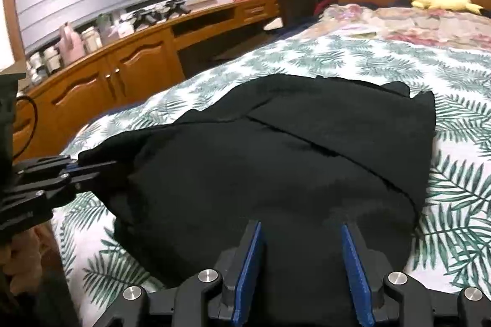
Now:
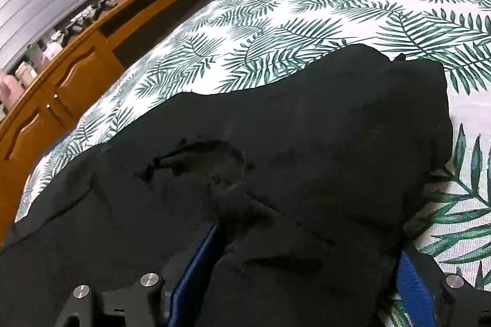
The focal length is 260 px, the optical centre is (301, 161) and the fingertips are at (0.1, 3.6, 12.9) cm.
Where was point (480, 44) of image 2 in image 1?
[472, 120]
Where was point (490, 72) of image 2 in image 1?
[472, 134]
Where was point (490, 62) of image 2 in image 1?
[474, 130]
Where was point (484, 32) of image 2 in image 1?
[478, 113]
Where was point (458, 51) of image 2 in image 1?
[457, 121]
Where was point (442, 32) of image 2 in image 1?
[452, 109]
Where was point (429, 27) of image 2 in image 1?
[445, 105]
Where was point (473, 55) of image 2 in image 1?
[465, 125]
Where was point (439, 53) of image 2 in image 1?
[446, 121]
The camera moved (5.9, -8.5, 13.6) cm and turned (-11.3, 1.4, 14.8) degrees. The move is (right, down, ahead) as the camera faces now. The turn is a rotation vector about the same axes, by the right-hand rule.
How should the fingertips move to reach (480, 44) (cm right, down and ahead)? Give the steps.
Match in image 1: (472, 120)
Lens distortion: large, but it has little effect on this depth
With the camera's turn undone = (472, 120) rotated by (11.3, -1.4, -14.8) degrees = (451, 22)
Parallax in x = 451 - 480 = -29 px
Pixels from centre = 451 - 301 = 150 px
Depth = (focal length * move right - pixels from centre * move ahead) / parallax = (260 * 5.9 - 150 * 13.6) / (-29) = (1534 - 2040) / (-29) = -506 / (-29) = 17.4 cm
Right of the camera ≈ 16.0 cm
Down from the camera ≈ -10.5 cm
From the fingertips = (right, down, depth) - fingertips = (16.0, -10.5, 17.4) - (0.1, 3.6, 12.9) = (15.9, -14.1, 4.5) cm
Between the fingers? no
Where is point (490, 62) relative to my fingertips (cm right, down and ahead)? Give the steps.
Match in image 1: (474, 130)
Lens distortion: large, but it has little effect on this depth
With the camera's turn undone = (474, 130) rotated by (11.3, -1.4, -14.8) degrees = (454, 32)
Parallax in x = 454 - 490 = -36 px
Pixels from centre = 454 - 301 = 153 px
Depth = (focal length * move right - pixels from centre * move ahead) / parallax = (260 * 5.9 - 153 * 13.6) / (-36) = (1534 - 2080.8) / (-36) = -546.8 / (-36) = 15.2 cm
Right of the camera ≈ 14.8 cm
Down from the camera ≈ -7.6 cm
From the fingertips = (right, down, depth) - fingertips = (14.8, -7.6, 15.2) - (0.1, 3.6, 12.9) = (14.7, -11.2, 2.3) cm
Between the fingers? no
